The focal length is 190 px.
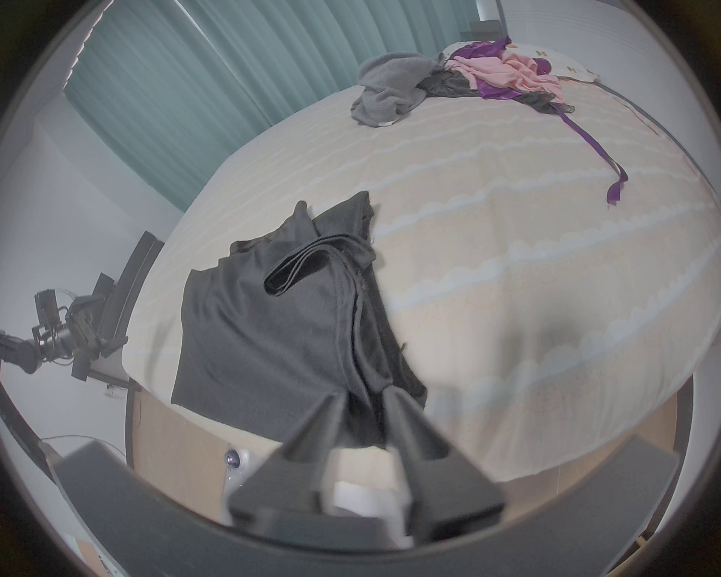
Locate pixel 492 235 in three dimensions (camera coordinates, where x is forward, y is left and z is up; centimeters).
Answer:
(13.3, -10.5, 4.2)

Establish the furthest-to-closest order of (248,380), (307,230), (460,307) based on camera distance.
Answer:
(307,230) > (248,380) > (460,307)

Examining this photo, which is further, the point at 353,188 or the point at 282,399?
the point at 353,188

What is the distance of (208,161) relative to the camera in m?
1.355

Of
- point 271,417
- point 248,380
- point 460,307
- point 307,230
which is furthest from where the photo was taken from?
point 307,230

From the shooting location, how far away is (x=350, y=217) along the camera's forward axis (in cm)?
19.4

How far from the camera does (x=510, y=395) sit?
0.086 metres

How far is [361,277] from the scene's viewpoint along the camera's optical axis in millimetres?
166

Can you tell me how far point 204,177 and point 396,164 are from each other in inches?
90.93

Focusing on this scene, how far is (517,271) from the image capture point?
114 millimetres

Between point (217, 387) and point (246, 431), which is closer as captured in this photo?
point (246, 431)

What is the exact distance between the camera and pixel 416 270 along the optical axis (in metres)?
0.147

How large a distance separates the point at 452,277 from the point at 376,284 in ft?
0.192

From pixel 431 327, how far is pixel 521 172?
190 mm

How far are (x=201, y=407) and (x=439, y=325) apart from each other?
286 mm

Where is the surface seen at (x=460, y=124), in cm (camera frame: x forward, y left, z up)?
(22.2, -15.4, 25.2)

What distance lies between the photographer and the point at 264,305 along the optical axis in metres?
0.194

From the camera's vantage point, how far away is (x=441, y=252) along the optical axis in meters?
0.145

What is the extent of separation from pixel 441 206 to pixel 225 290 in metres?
0.263

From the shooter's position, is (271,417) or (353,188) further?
(353,188)

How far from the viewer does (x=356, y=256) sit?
181 mm

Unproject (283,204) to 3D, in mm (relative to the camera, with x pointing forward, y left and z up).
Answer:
(281, 122, 133)

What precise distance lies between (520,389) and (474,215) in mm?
137
